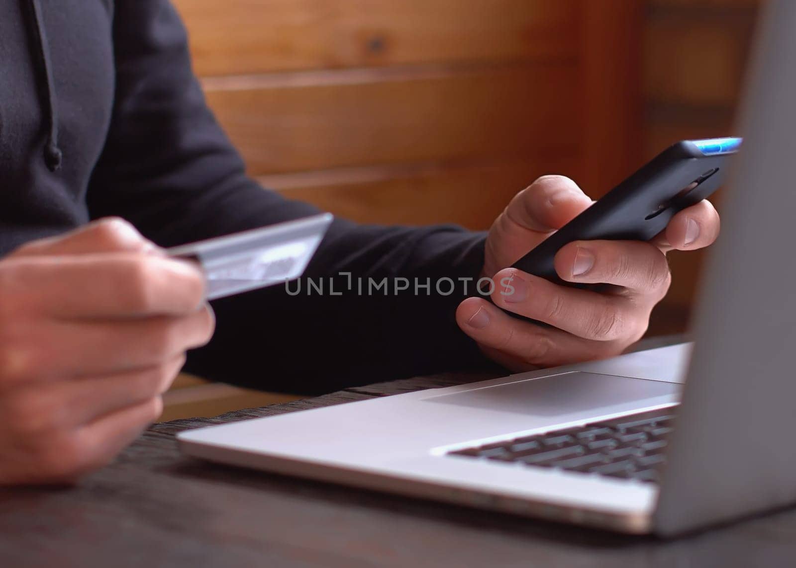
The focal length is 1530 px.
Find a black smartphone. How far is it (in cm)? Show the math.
Location: (643, 201)
Endpoints: (521, 270), (740, 142)
Size in pixels = √((740 - 521)² + (270 - 142)²) = 254 px
Physical size ≈ 12.0 cm
Distance from the camera = focal length · physical size / size in pixels = 1530 · 12.0 / 254 = 72.3 cm
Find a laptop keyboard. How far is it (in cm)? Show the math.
Location: (591, 447)
Endpoints: (448, 453), (664, 442)
Size in pixels = √((664 - 448)² + (453 - 442)²) = 216 px
Physical size ≈ 8.3 cm
Distance from the camera = focal length · physical size / size in pixels = 1530 · 8.3 / 216 = 58.8 cm
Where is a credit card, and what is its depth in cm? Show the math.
Location: (255, 255)
Endpoints: (171, 256), (322, 237)
Size in pixels = √((322 - 171)² + (256 - 237)²) = 152 px
Physical size ≈ 5.8 cm
Distance from the camera = focal length · physical size / size in pixels = 1530 · 5.8 / 152 = 58.4 cm
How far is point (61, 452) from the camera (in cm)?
58.8
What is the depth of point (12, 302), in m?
0.572
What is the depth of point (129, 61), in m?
1.034
